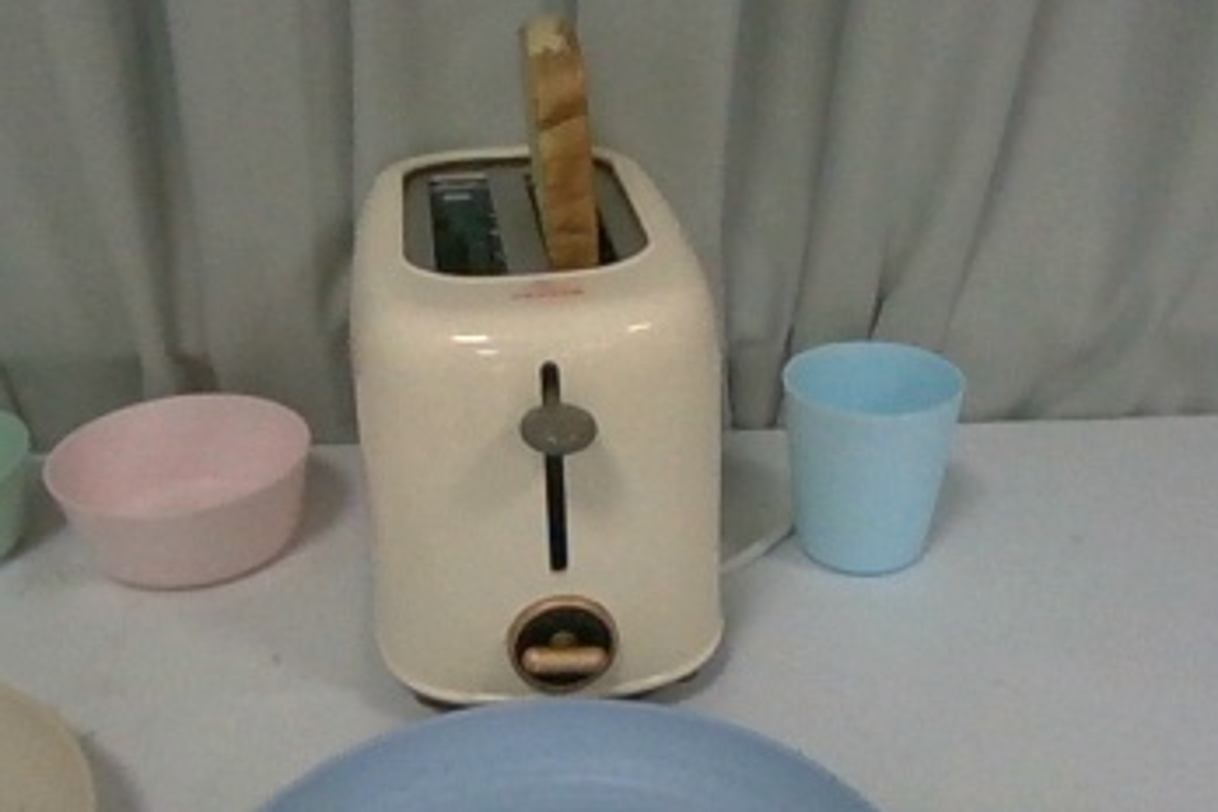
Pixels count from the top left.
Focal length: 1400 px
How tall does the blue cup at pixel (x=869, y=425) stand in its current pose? 8cm
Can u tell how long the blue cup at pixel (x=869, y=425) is 11cm
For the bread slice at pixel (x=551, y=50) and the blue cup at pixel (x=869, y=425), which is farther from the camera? the blue cup
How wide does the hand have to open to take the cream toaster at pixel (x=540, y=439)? 12cm
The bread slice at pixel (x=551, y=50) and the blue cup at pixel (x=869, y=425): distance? 20cm
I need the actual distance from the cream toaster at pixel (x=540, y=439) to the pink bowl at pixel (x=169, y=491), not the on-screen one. 29cm
